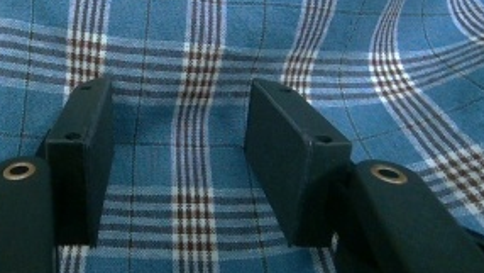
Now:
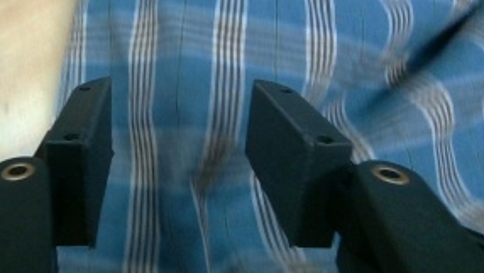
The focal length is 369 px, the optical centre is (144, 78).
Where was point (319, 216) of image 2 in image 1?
on the gripper
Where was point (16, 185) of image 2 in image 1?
on the gripper
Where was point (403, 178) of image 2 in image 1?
on the gripper
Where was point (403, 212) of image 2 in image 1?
on the gripper
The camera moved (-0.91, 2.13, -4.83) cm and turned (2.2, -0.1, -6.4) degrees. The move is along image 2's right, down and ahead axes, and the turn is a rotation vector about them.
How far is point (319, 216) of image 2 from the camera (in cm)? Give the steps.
Same point in image 1: it moves with the camera, so can't triangulate
Depth by eye ≈ 7.2 cm
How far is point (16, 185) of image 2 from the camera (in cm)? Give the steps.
Same point in image 1: it moves with the camera, so can't triangulate
Depth by eye ≈ 6.2 cm
